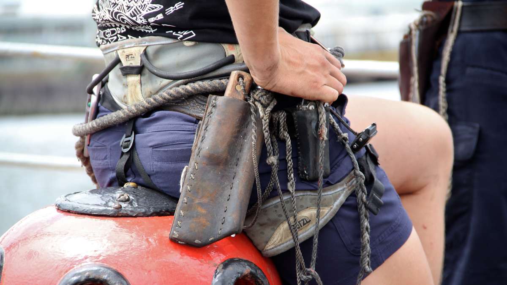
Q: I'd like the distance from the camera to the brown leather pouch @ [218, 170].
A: 1054mm
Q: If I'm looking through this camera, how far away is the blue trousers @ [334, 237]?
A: 1118mm
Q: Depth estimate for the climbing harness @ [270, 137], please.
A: 1087mm
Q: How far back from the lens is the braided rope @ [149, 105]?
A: 1120mm
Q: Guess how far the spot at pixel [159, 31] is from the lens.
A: 1124mm
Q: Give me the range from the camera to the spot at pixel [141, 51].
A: 1138mm
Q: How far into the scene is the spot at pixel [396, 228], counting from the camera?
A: 1163mm
